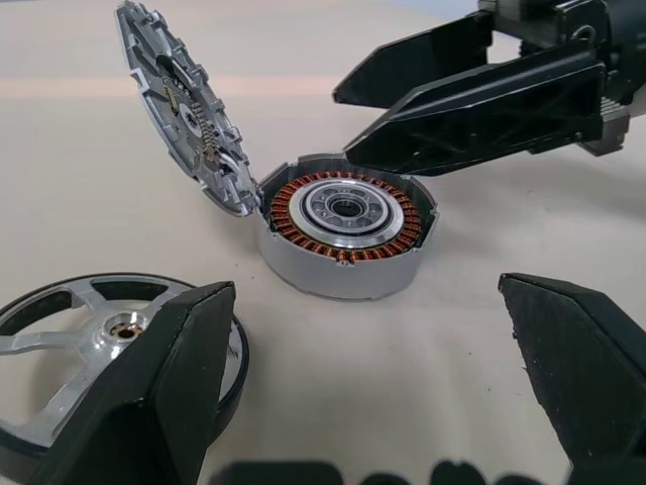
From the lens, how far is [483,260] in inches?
8.01

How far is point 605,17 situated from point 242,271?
155 mm

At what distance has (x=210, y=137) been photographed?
0.158 metres

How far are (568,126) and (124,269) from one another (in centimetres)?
17.2

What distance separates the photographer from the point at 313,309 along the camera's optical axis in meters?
0.166

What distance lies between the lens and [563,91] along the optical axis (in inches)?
4.39

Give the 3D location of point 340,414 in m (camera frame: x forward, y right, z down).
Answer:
(0.135, 0.006, 0.058)

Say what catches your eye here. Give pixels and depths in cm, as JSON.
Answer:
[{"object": "motor housing", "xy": [347, 227], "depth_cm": 17.3}, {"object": "spoked rotor", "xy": [91, 344], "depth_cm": 11.7}]

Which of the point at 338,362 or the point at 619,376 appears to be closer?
the point at 619,376

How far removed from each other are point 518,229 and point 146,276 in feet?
0.622

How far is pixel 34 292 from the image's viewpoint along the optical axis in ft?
0.418

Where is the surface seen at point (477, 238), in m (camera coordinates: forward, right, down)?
(0.214, 0.083, -0.003)

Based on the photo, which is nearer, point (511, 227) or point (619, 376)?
point (619, 376)

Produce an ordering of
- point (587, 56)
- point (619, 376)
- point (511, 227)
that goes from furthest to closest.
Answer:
point (511, 227) > point (587, 56) > point (619, 376)

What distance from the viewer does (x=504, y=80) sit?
112 millimetres

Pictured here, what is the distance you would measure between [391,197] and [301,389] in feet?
0.327

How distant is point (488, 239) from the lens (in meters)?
0.214

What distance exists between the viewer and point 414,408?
0.141 meters
